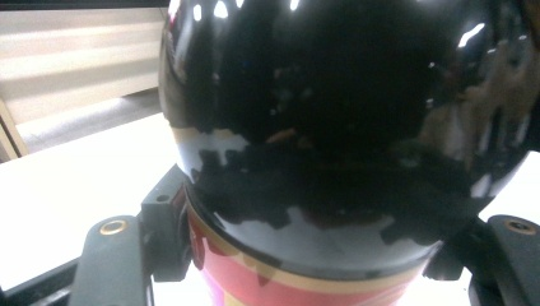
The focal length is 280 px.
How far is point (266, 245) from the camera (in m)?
0.062
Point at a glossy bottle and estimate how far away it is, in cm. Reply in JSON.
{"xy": [352, 105], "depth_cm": 4.4}
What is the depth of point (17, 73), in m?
1.028
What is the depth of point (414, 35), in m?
0.040
